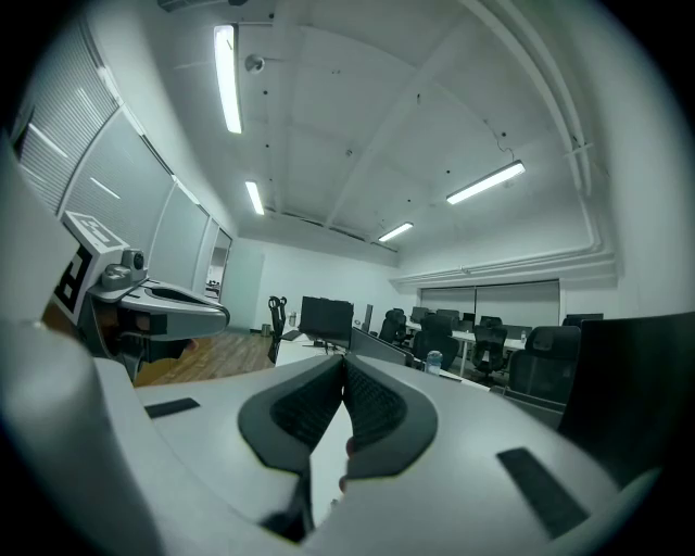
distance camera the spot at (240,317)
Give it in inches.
The spot at (240,317) has a depth from the camera of 147.7 in.

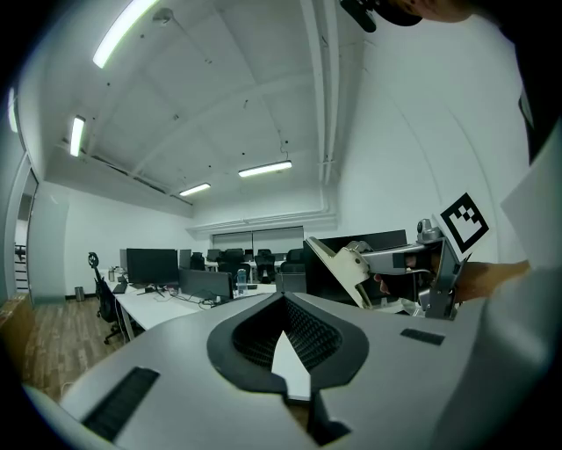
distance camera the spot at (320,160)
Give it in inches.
The spot at (320,160) has a depth from the camera of 96.5 in.

